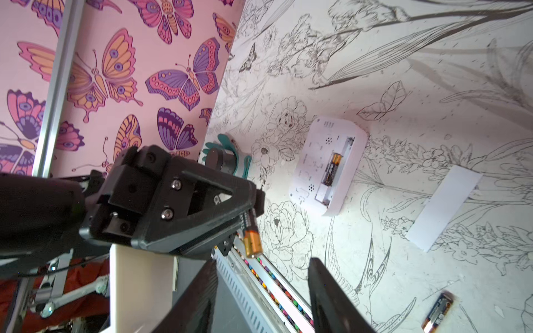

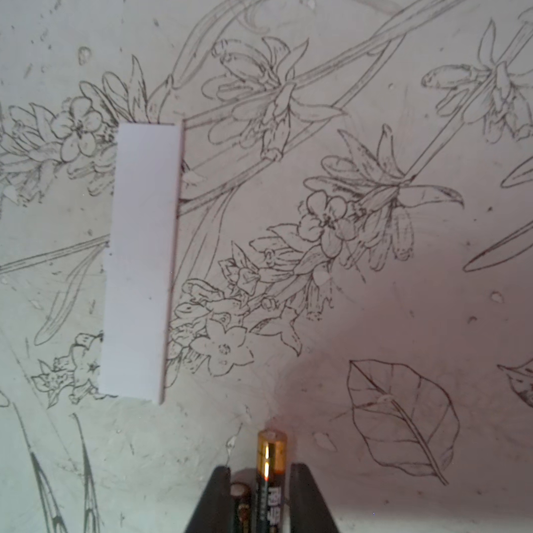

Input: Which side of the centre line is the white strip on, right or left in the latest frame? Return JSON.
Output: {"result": "left"}
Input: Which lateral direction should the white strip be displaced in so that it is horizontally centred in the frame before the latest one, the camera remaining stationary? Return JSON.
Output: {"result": "left"}
